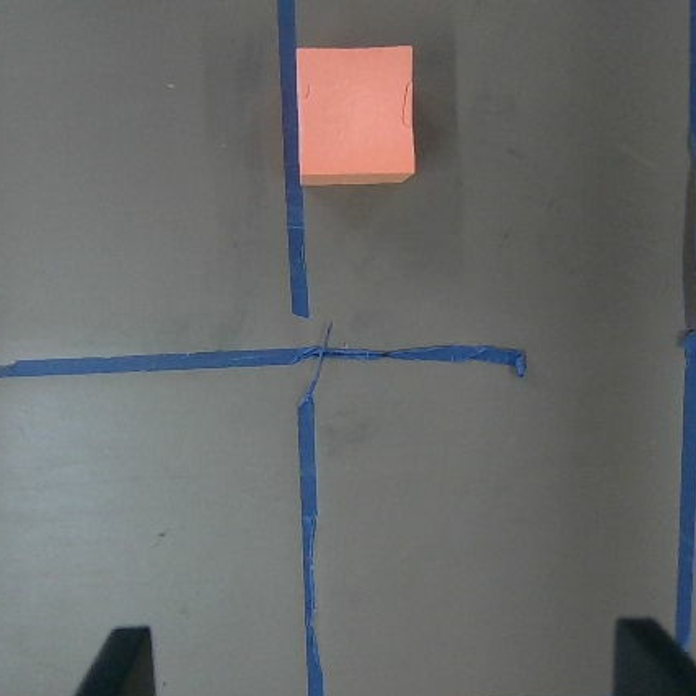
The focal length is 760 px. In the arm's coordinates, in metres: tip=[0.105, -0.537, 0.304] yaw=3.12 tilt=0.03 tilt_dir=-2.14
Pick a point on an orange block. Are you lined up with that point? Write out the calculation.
Orange block: at (354, 92)
Going straight down, the gripper lands at: (338, 422)
Offset right in the image ≈ 0.010 m
Offset up in the image ≈ 0.182 m
Image right, in the arm's axes = (cos(yaw), sin(yaw)) = (cos(3.12), sin(3.12)) = (-1.000, 0.022)
Image up, in the arm's axes = (-sin(yaw), cos(yaw)) = (-0.022, -1.000)
Move = offset right · image right + offset up · image up = 0.010 · (-1.000, 0.022) + 0.182 · (-0.022, -1.000) = (-0.014, -0.182) m
New position = tip + move = (0.105, -0.537) + (-0.014, -0.182) = (0.091, -0.719) m
Distance to move = √((-0.014)² + (-0.182)²) = 0.183 m
Lined up (within 0.02 m)? 0.183 ≥ 0.02, so no
